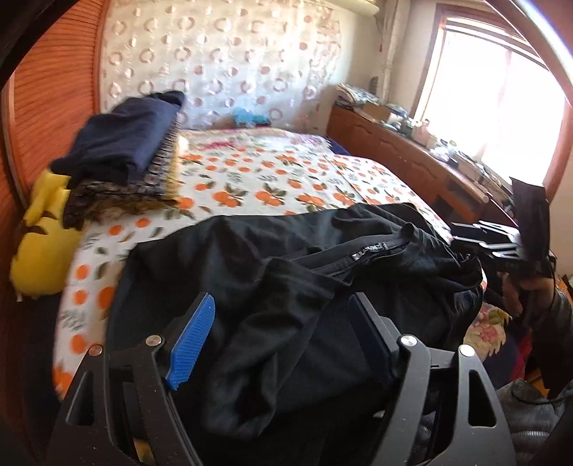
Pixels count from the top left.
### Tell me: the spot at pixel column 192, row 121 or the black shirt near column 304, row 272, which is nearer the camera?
the black shirt near column 304, row 272

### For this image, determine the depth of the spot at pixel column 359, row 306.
3.7 inches

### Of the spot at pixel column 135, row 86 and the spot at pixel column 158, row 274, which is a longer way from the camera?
the spot at pixel column 135, row 86

